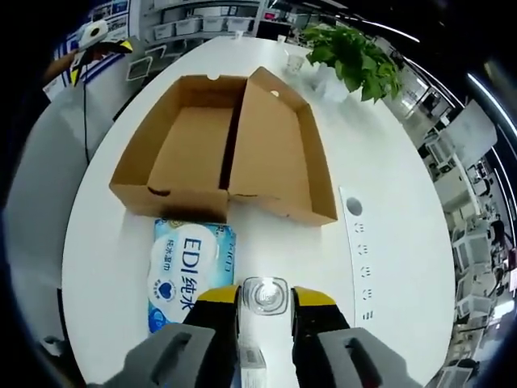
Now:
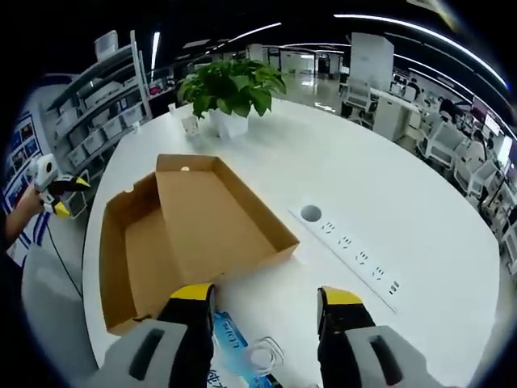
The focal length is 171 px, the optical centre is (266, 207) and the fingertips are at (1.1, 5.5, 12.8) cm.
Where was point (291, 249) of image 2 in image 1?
[326, 220]
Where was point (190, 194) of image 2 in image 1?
[270, 116]
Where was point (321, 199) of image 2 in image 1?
[368, 201]
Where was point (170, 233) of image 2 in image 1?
[238, 138]
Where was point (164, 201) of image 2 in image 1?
[245, 107]
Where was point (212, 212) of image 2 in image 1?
[282, 143]
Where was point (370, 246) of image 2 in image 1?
[376, 267]
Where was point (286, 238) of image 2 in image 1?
[329, 207]
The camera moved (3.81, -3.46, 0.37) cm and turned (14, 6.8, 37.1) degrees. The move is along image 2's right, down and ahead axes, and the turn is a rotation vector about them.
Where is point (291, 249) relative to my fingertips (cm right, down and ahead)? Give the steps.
In image 1: (326, 220)
Lens distortion: too large to triangulate
Depth by eye ≈ 22.9 cm
Right of the camera = (x − centre x) × depth ÷ focal length = (291 − 266) × 22.9 ÷ 171 = 3.3 cm
Down from the camera = (y − centre y) × depth ÷ focal length = (249 − 207) × 22.9 ÷ 171 = 5.6 cm
From the fingertips = (right, down, depth) − fingertips = (3.3, 5.6, 22.9) − (1.1, 5.5, 12.8) = (2.2, 0.1, 10.1) cm
If I closed now, would that point be between the fingertips? no
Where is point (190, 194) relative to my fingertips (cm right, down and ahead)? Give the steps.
In image 1: (270, 116)
Lens distortion: too large to triangulate
Depth by eye ≈ 29.6 cm
Right of the camera ≈ -14.3 cm
Down from the camera ≈ -2.4 cm
From the fingertips = (right, down, depth) − fingertips = (-14.3, -2.4, 29.6) − (1.1, 5.5, 12.8) = (-15.4, -7.9, 16.8) cm
If I closed now, would that point be between the fingertips? no
